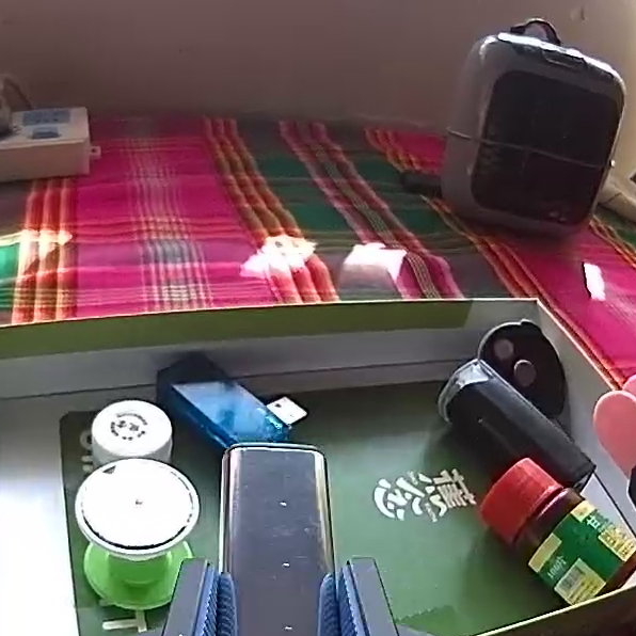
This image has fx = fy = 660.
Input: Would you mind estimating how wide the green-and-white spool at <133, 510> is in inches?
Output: 1.2 in.
